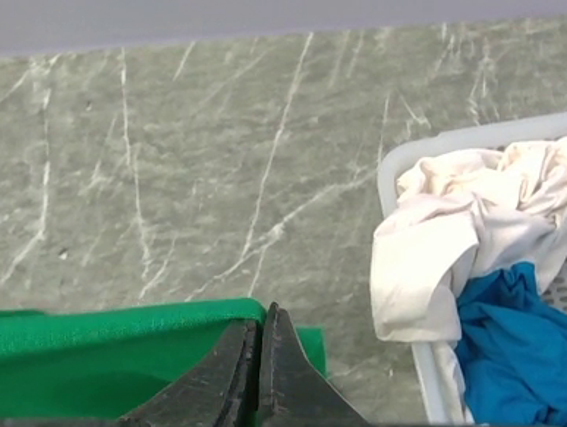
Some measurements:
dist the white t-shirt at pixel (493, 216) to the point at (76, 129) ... 48.7 centimeters.
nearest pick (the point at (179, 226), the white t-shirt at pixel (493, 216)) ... The white t-shirt at pixel (493, 216).
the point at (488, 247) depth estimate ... 47.4 centimeters.
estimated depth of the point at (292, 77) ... 69.8 centimeters.
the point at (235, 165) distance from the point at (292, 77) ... 13.5 centimeters.
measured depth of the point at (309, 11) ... 70.6 centimeters.
